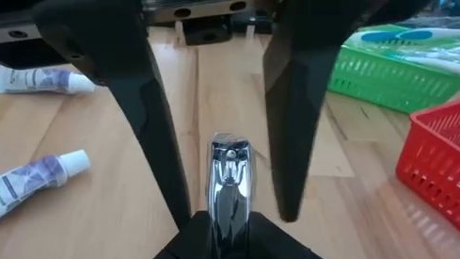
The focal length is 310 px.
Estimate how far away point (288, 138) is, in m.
0.100
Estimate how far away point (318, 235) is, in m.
0.216
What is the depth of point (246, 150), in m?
0.111
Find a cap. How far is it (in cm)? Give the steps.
Location: (75, 163)
Opposite edges: (63, 167), (87, 155)
Span in pixels = √((87 - 63)² + (167 - 155)²) = 27 px
Real span ≈ 1.9 cm
Distance from the camera = focal length × real span / span in pixels = 310 × 1.9 / 27 = 21.8 cm
